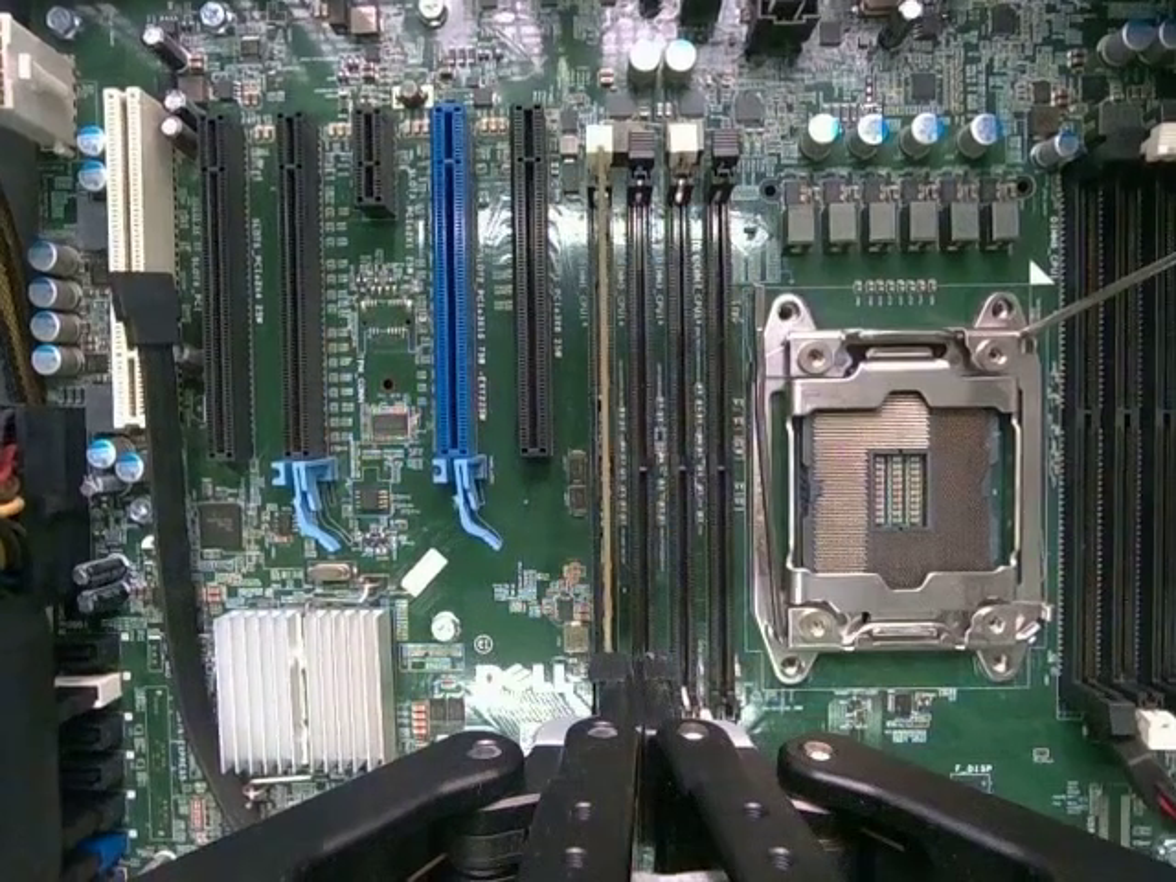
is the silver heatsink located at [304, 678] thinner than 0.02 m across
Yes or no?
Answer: No.
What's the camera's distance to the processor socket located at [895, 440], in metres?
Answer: 0.190 m.
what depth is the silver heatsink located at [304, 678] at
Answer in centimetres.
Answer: 19.1 cm.
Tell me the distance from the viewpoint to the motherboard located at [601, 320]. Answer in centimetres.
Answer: 19.3 cm.
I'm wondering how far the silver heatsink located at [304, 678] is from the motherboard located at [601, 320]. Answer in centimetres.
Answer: 12.4 cm.
